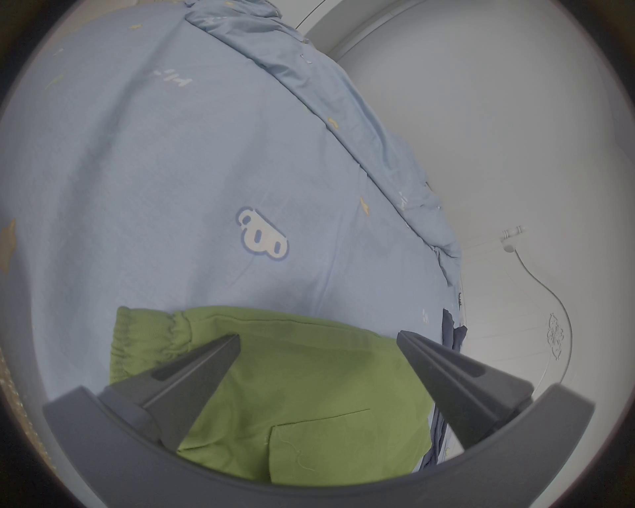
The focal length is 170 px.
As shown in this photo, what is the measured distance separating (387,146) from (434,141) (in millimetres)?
1080

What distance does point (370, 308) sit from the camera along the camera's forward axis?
213 mm

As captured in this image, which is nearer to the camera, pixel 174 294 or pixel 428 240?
pixel 174 294

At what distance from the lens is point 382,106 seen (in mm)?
906

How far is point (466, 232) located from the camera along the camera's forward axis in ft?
3.46

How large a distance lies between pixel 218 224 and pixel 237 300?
0.189 feet

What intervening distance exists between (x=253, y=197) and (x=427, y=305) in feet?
1.50

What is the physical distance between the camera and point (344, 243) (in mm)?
210

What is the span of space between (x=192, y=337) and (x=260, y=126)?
21.7 centimetres

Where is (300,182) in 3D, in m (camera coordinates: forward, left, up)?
(0.186, 0.019, 0.082)

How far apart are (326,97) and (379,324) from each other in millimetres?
420

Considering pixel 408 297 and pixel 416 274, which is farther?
pixel 416 274

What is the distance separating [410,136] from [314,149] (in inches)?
49.29

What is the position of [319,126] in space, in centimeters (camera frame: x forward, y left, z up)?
(26.0, -0.6, 22.7)

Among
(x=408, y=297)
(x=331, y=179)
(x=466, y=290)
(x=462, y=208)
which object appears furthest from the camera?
(x=462, y=208)

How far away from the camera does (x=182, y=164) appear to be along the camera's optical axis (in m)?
0.10

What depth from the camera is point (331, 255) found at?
0.19 metres

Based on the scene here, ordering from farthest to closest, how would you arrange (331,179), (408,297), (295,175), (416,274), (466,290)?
(466,290) → (416,274) → (408,297) → (331,179) → (295,175)

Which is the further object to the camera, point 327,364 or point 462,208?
point 462,208

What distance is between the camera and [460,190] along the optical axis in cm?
115.3

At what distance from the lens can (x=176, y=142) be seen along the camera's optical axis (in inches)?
3.96

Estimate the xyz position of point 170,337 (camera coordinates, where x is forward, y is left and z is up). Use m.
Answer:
(0.069, 0.079, -0.045)

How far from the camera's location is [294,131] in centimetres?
20.8
